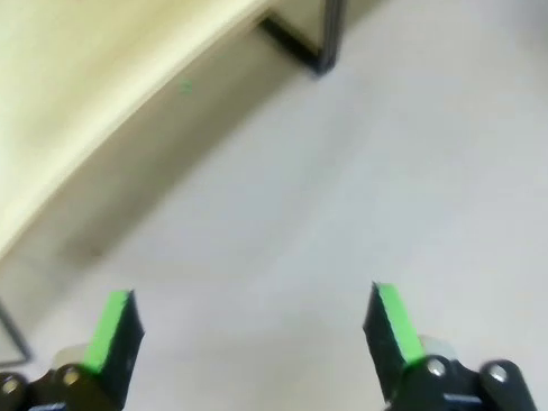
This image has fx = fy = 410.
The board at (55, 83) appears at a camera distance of 8 in.
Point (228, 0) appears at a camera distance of 9 in.
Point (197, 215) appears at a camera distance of 14 in.
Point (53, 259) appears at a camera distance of 14 in.
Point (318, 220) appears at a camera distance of 14 in.
